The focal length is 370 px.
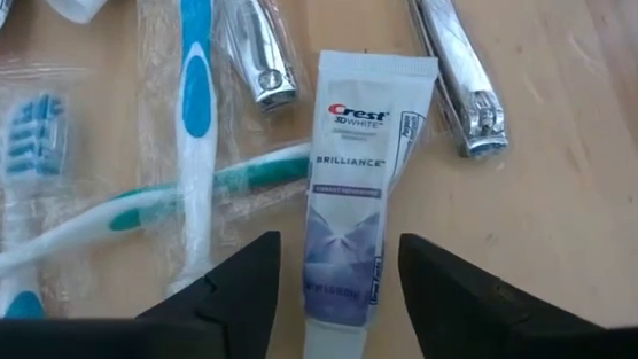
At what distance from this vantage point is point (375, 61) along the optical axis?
0.386ft

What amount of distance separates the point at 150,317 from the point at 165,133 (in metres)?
0.088

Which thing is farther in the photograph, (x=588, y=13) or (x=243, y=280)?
(x=588, y=13)

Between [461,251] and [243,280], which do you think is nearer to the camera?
[243,280]

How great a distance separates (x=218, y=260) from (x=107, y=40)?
9.8 cm

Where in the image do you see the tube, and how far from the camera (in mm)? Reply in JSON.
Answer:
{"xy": [352, 204], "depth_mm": 100}

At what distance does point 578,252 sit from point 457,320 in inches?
2.92

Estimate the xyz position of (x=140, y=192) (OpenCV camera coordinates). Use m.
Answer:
(-0.055, 0.004, 0.114)

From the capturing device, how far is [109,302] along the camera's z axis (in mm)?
115

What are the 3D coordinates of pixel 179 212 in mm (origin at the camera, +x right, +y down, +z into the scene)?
(-43, 10, 114)

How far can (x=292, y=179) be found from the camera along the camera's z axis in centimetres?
12.3

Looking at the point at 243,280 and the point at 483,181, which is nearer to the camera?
the point at 243,280

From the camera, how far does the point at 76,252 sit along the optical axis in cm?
11.9

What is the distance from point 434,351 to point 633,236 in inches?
3.50

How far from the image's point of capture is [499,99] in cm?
13.7

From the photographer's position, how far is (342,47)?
144 millimetres

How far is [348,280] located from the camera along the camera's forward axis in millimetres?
96

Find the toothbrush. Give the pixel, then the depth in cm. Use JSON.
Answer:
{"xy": [195, 100], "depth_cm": 12.1}

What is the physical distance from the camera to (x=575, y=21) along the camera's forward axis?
14.8 centimetres
